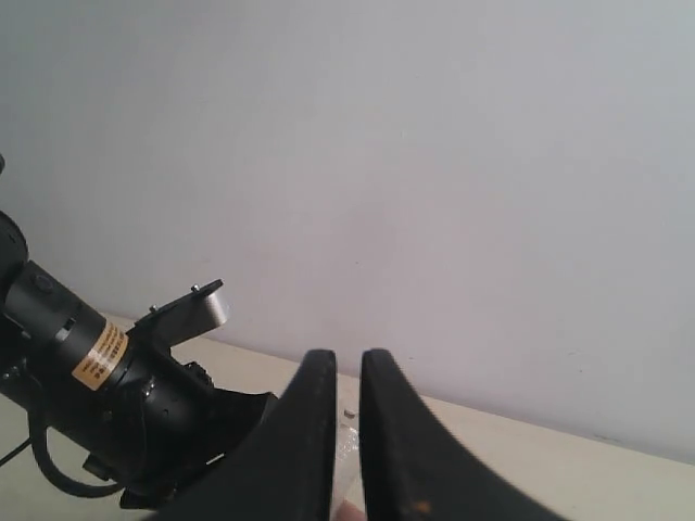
Report the depth difference of the spot at (498, 409) with respect to the spot at (268, 435). A rough figure will do. Reply in plain English. -> 25 inches.
how far between the spot at (546, 188) and the pale wall located at (436, 162)
A rough figure will do. Reply in plain English. -> My estimate is 5 inches.
How far off is the spot at (447, 177) from whoever took this picture? A rough figure will do. Reply in plain English. -> It's about 26 inches away.
Based on this photo, what's the distance between the spot at (305, 159) and the spot at (381, 211)? A rough figure will do. Reply in plain English. -> It's about 5 inches.
Along the viewing direction, how far away is the pale wall located at (436, 162)? A rough figure will do. Reply in plain English. -> 26 inches, roughly.
Find the distance between the spot at (327, 129) and the camera. A rough figure will do. Reply in plain English. -> Somewhere near 27 inches.
Straight-line distance, the spot at (498, 409) to the spot at (327, 129)? A rough figure will do. Reply in plain English. -> It's about 17 inches.
